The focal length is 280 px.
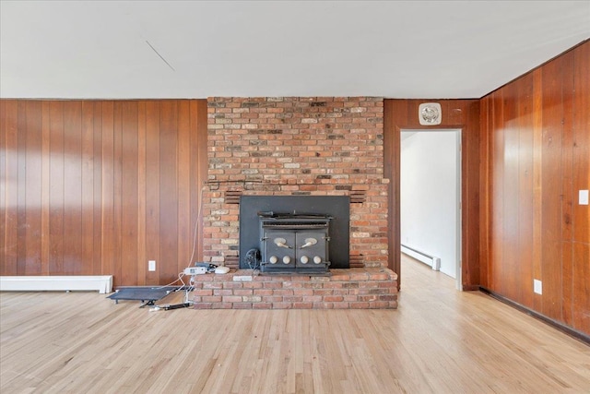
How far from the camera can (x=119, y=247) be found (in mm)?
3494

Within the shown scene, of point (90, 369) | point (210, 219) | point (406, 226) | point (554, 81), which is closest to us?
point (90, 369)

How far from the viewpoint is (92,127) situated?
11.6ft

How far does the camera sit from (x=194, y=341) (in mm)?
2242

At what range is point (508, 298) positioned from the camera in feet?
9.81

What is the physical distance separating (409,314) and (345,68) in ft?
7.98

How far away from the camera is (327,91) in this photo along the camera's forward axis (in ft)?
10.5

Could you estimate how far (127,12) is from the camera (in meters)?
1.83

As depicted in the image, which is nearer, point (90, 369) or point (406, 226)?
point (90, 369)

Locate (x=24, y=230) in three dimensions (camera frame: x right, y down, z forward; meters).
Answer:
(-3.33, 0.41, 3.48)

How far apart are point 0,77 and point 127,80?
4.15 ft

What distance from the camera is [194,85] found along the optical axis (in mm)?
3047

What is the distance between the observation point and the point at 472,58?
245 centimetres

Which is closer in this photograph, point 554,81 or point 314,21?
point 314,21

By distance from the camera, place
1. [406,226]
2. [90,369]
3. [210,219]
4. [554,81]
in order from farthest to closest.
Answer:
[406,226], [210,219], [554,81], [90,369]

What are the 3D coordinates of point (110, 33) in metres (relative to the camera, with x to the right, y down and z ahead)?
(-1.35, -1.19, 2.07)

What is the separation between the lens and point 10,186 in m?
3.50

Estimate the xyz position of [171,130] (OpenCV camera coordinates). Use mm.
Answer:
(-1529, -824, 3514)

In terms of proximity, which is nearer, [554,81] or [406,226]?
[554,81]

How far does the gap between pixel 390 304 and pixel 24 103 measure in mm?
4942

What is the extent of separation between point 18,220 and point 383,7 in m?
4.55

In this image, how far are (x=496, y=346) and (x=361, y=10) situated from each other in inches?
102

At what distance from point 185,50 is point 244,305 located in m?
2.43
